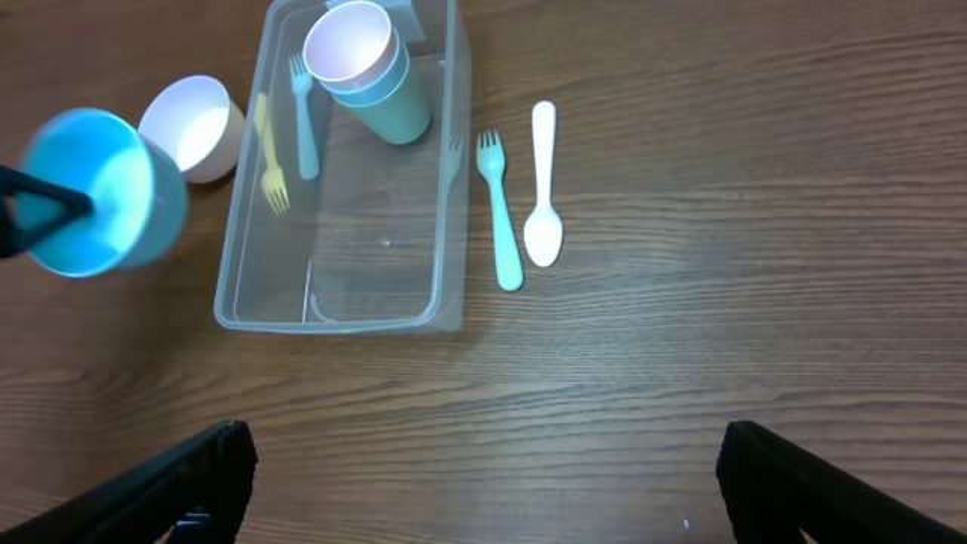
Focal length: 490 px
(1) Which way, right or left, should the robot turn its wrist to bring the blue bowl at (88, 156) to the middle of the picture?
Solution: Left.
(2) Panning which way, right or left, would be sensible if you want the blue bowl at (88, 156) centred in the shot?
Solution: Left.
